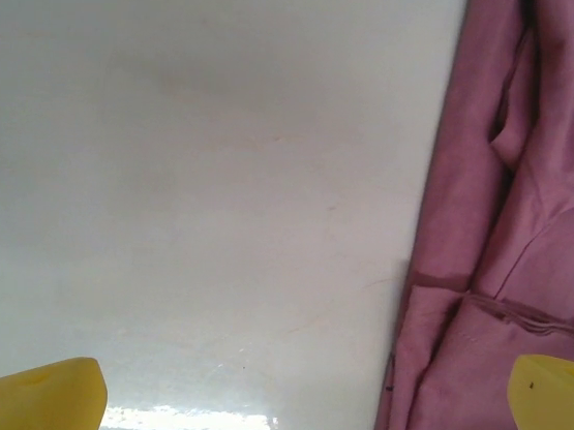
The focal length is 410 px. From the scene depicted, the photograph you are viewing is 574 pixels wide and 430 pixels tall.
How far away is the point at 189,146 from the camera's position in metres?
0.172

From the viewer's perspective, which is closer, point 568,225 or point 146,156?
point 146,156

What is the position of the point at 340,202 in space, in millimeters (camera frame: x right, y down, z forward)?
(26, -6, 196)

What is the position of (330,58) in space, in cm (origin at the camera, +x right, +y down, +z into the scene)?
(2.0, -7.3, 19.2)

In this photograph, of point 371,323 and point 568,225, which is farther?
point 568,225

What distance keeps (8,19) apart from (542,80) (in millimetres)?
252

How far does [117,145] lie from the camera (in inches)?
6.42

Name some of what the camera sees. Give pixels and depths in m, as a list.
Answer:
- mauve t-shirt (526, 216): 0.219 m

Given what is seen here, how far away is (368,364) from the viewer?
0.675 feet

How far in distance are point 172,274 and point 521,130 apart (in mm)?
200

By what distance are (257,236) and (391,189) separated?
0.241 feet

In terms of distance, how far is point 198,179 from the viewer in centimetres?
17.4

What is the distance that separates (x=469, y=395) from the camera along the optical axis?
0.227 m

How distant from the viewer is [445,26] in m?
0.213

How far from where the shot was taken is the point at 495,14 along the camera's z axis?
22.2cm

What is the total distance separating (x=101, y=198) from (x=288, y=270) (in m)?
0.084

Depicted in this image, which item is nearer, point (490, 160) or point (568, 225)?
point (490, 160)

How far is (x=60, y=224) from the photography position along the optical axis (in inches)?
6.20
